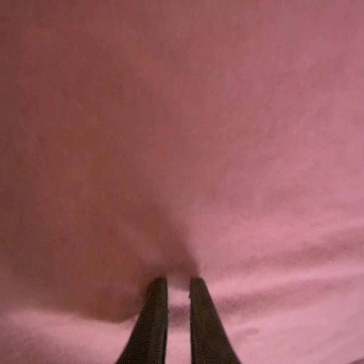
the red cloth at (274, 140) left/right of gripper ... Right
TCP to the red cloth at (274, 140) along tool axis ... 1.1 cm
